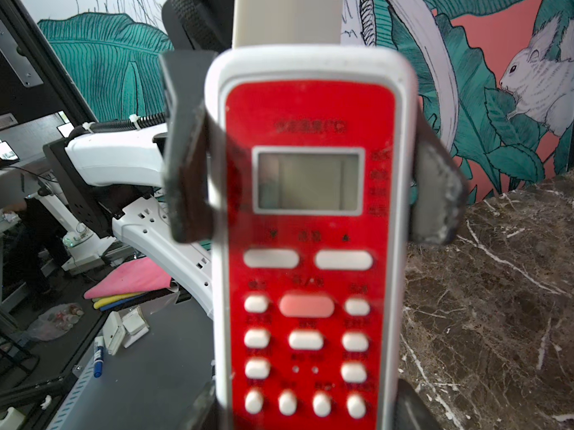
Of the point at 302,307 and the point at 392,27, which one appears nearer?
the point at 302,307

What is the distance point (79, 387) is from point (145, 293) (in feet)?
0.827

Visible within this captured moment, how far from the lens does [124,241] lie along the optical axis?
40.5cm

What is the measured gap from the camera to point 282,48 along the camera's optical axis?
2.85 inches

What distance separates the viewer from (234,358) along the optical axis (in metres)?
0.080

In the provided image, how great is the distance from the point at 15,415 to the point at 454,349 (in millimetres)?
835

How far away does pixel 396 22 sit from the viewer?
0.546m

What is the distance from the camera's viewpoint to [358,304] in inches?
3.00

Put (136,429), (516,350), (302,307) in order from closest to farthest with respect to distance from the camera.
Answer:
1. (302,307)
2. (516,350)
3. (136,429)

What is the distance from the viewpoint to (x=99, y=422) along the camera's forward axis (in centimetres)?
50.6

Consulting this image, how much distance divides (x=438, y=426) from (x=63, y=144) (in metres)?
0.443

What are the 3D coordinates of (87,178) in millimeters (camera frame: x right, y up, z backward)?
(-244, 40, -365)

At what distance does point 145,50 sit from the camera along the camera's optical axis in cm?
57.9

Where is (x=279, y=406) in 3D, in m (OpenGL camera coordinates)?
(-0.002, -0.053, -0.079)

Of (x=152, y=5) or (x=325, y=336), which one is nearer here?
(x=325, y=336)

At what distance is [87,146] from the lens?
0.338 metres

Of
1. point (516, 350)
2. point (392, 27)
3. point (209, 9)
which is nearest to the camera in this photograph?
point (209, 9)

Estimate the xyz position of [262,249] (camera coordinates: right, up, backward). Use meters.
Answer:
(-0.006, -0.009, -0.078)

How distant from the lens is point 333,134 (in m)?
0.073

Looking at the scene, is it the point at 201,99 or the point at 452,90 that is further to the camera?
the point at 452,90

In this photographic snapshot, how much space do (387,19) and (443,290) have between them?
478 millimetres

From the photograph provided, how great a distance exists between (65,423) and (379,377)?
71.5 centimetres

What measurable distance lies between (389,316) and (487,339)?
1.377ft
